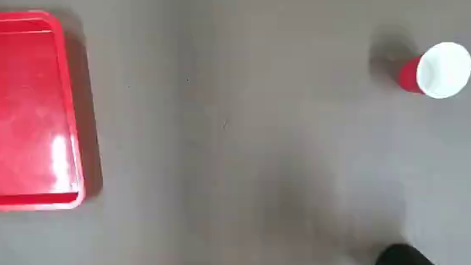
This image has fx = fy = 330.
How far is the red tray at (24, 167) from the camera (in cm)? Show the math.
Actual span ≈ 33.3 cm
Opposite edges: (26, 12), (26, 209)
Span in the image = 209 - 12 = 197 px
Depth = focal length × actual span / span in the image = 330 × 33.3 / 197 = 55.8 cm
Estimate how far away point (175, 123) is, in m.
0.58
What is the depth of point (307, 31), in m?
0.54
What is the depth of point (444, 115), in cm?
55.8
